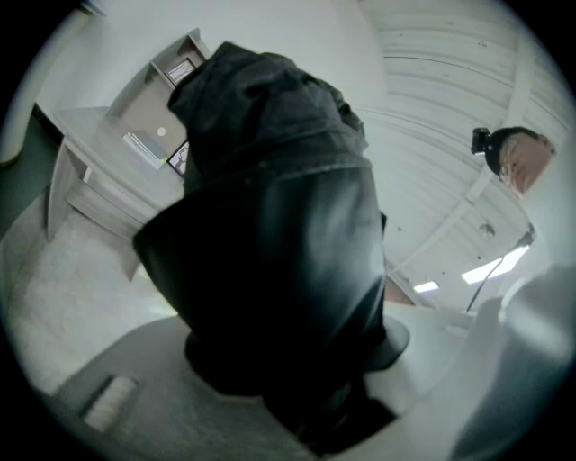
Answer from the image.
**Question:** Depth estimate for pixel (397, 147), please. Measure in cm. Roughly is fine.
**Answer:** 143 centimetres.

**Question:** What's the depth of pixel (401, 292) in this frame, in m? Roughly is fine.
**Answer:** 3.40 metres.

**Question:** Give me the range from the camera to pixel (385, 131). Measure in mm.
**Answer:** 1422 millimetres.

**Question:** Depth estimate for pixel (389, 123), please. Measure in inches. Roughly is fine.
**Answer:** 50 inches.

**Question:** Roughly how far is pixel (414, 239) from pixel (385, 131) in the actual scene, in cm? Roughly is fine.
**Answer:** 212 centimetres.

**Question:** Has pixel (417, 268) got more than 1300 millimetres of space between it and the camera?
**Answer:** Yes.

